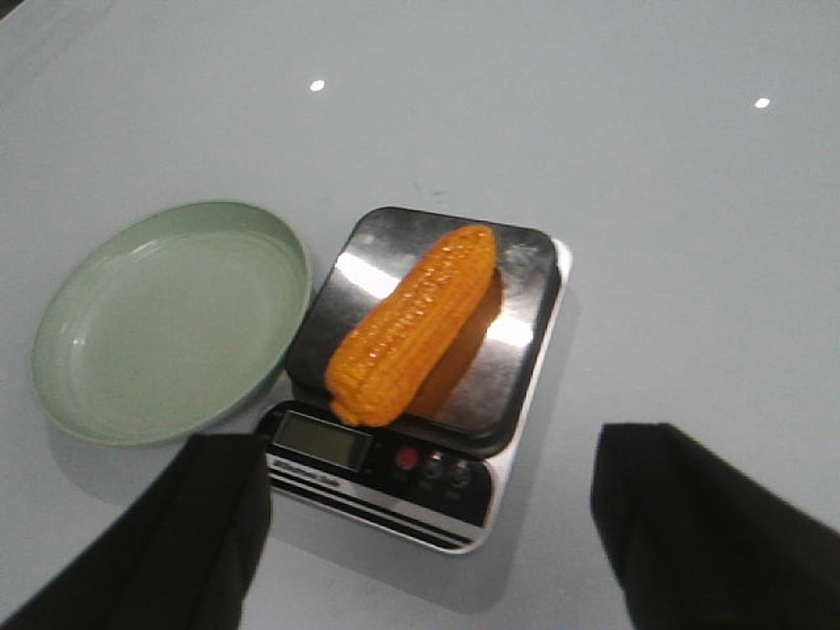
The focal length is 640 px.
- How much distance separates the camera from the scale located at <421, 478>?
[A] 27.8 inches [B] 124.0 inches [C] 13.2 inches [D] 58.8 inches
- [C]
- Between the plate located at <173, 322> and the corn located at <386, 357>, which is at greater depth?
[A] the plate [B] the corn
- [A]
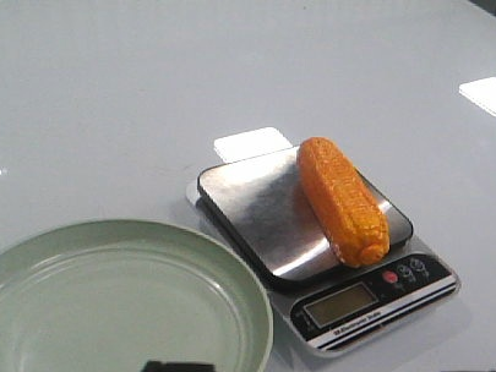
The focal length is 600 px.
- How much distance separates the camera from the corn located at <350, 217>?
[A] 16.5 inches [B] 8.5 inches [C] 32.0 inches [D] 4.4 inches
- [A]
